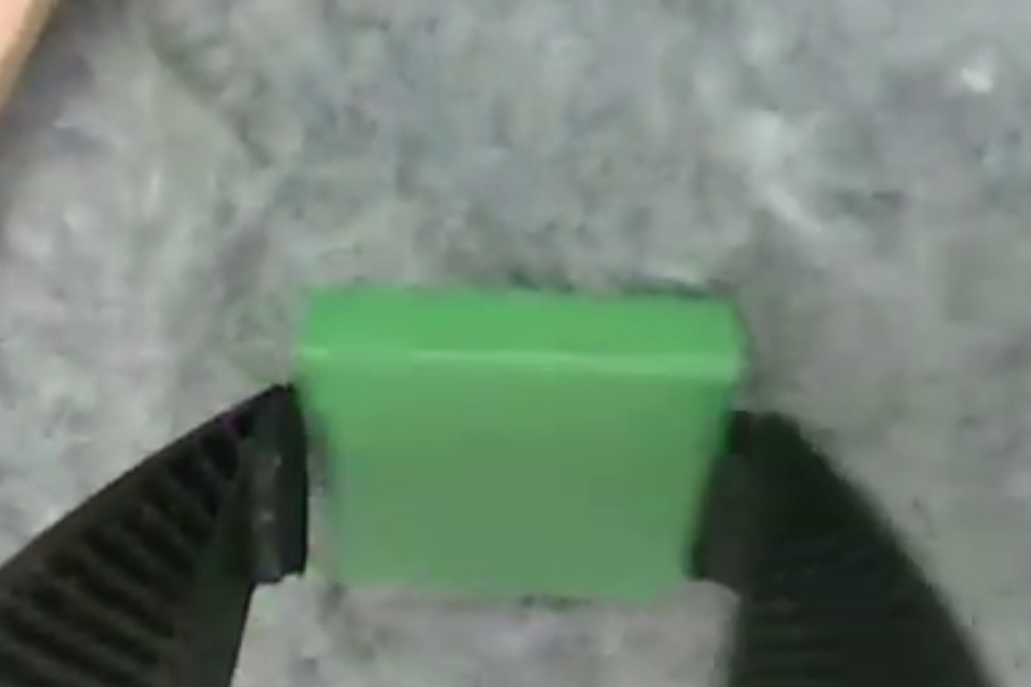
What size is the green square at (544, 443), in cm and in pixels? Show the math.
Real span ≈ 3.9 cm
Opposite edges: (312, 437), (715, 449)
Apparent span = √((715 - 312)² + (449 - 437)²) = 403 px
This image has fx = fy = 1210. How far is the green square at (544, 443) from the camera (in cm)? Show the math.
Depth = focal length · real span / apparent span = 1210 · 3.9 / 403 = 11.7 cm
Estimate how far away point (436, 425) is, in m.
0.119
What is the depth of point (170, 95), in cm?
11.0
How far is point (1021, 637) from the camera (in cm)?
13.7
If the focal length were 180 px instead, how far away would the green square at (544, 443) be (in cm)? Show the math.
Depth = focal length · real span / apparent span = 180 · 3.9 / 403 = 1.7 cm
